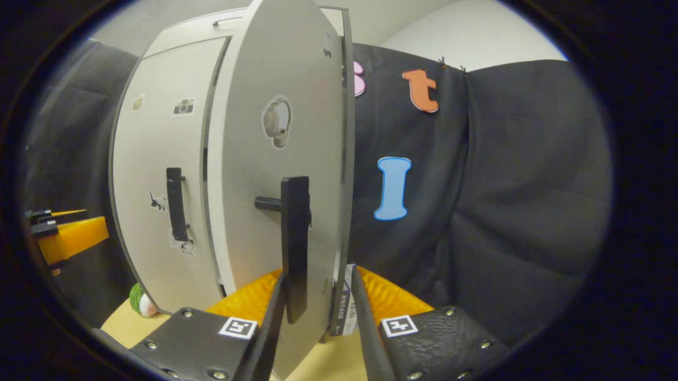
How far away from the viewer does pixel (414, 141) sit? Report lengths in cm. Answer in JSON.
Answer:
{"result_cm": 73.2}
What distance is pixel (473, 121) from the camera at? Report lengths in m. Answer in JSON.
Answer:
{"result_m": 0.686}
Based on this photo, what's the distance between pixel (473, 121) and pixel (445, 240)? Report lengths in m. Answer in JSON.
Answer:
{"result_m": 0.635}
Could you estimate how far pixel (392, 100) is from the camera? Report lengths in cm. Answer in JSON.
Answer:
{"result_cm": 70.2}
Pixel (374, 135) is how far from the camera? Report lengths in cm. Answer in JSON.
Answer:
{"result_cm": 70.8}
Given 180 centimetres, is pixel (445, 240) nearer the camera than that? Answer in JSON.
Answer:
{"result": true}
